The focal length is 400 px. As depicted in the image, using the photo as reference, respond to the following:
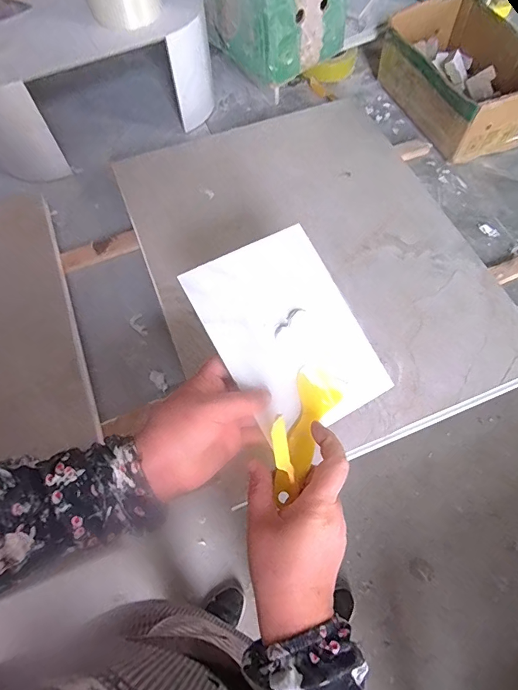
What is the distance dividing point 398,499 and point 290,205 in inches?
38.86

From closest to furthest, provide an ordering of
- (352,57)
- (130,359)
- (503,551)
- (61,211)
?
(130,359), (61,211), (352,57), (503,551)

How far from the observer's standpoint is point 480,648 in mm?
1044

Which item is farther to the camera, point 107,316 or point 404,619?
point 404,619

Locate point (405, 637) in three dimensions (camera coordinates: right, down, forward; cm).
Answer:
(40.3, 80.6, 105.6)

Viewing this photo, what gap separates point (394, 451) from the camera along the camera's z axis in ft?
4.052

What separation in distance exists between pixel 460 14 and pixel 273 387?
2.535 ft

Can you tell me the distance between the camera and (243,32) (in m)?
0.675

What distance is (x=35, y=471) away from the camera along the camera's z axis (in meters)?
0.301

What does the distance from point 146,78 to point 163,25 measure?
18.7cm

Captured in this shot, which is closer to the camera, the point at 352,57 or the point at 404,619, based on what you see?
the point at 352,57

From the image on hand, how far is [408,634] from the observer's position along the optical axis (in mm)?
1063

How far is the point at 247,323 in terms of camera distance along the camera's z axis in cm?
38.3

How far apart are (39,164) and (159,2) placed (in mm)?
300

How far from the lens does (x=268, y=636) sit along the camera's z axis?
0.271 meters

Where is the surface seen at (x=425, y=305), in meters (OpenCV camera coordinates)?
(0.217, -0.051, 0.521)

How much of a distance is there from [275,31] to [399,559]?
1.277m

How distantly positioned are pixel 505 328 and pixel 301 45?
54.3 centimetres

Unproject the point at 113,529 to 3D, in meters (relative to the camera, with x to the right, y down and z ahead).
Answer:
(-0.110, 0.141, 0.306)

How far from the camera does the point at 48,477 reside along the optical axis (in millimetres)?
296

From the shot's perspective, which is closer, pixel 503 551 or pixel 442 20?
pixel 442 20

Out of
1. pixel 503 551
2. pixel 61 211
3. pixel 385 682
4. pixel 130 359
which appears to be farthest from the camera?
pixel 503 551

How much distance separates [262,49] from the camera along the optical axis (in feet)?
2.169
